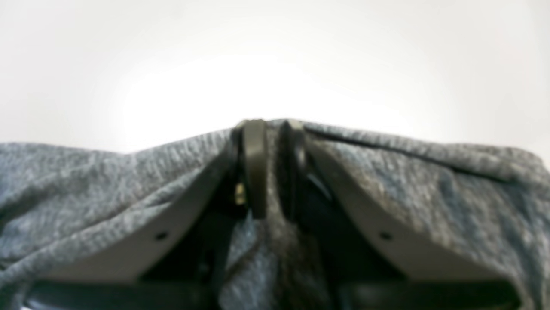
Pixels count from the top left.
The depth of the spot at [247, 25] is 13.4cm.
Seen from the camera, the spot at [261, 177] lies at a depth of 9.2cm.
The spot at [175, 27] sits 14.1cm from the camera.
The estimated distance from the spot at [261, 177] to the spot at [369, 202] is 4.1cm.
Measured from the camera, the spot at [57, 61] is 14.9cm away.
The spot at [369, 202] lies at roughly 6.9cm from the camera.
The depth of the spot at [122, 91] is 13.7cm.
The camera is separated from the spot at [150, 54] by 14.0cm.
